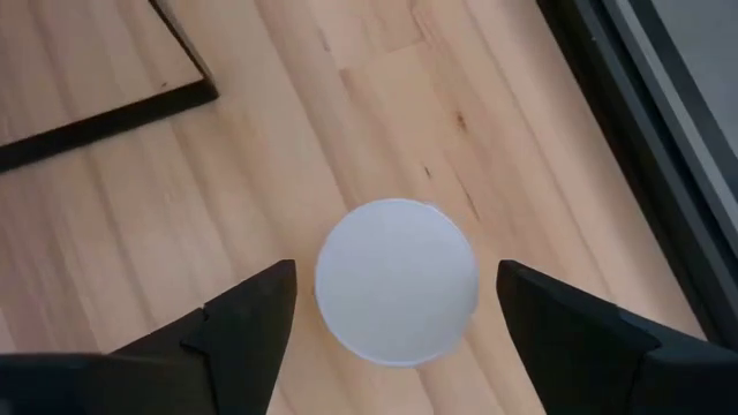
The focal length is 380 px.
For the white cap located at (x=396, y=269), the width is 4.5 cm.
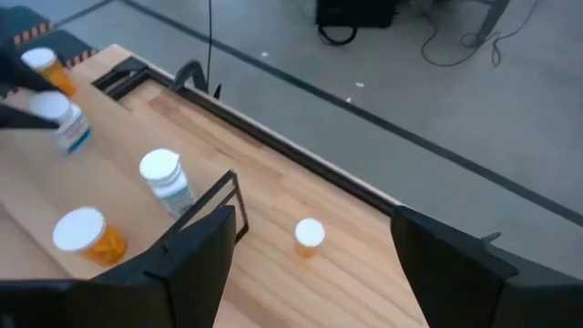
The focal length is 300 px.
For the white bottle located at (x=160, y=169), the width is 3.9 cm.
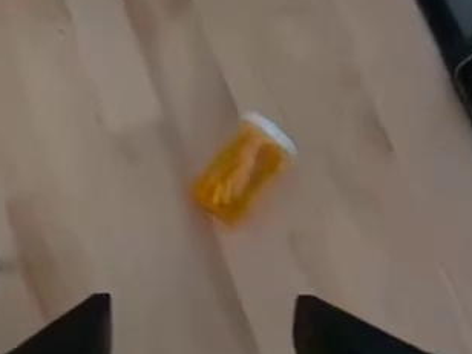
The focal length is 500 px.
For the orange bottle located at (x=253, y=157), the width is 4.1 cm.
